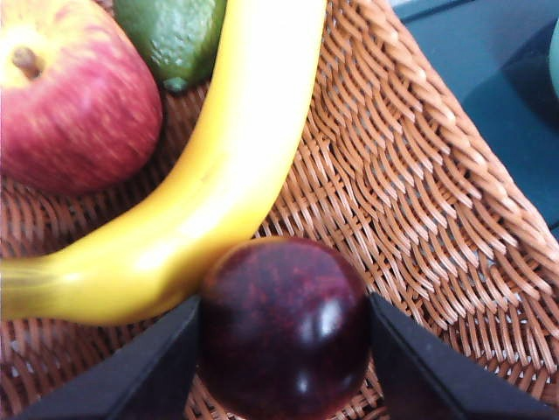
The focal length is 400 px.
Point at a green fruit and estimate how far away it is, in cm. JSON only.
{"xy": [175, 31], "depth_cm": 16.3}
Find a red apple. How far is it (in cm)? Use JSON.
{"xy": [75, 96], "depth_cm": 12.9}
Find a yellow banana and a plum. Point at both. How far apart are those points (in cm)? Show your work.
Yellow banana: pixel (218, 166), depth ~ 14.7 cm
Plum: pixel (285, 328), depth ~ 10.3 cm
Difference in the image plane ~ 5.3 cm
Depth difference = 14.7 - 10.3 = 4.4 cm
Straight-line distance = sqrt(difference in the image plane**2 + depth difference**2) = sqrt(5.3**2 + 4.4**2) = 6.9 cm
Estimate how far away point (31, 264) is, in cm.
11.5
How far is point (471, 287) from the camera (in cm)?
16.1
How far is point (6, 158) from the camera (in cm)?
12.7
